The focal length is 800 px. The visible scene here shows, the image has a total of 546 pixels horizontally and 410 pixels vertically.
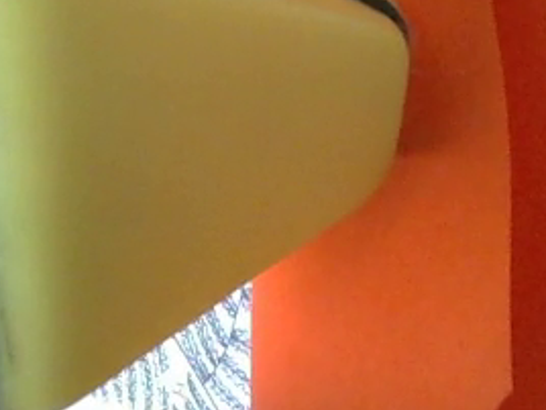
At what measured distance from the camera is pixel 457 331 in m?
0.074

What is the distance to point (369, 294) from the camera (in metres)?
0.080

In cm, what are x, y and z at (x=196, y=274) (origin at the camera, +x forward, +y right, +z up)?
(6.0, -0.6, -0.5)

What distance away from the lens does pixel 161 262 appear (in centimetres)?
5.7

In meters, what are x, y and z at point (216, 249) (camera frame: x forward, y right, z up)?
(0.061, -0.004, -0.003)

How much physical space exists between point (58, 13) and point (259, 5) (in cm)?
1.5

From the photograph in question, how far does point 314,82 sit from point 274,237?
0.013 meters

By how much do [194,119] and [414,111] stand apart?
0.030 m

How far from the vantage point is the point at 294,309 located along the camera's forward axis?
8.8 centimetres

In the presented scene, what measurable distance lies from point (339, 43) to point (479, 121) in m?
0.021

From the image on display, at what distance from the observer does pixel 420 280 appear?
7.6 cm

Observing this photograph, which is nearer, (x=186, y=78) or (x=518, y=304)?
(x=186, y=78)

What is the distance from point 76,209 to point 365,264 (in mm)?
37

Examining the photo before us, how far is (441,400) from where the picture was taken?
7.5 centimetres

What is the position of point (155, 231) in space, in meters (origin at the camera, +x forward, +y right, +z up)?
(0.056, -0.008, -0.002)

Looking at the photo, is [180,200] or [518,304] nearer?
[180,200]

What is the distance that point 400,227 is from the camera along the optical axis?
0.255ft

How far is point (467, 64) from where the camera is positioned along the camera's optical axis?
0.076m

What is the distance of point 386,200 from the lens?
0.259ft
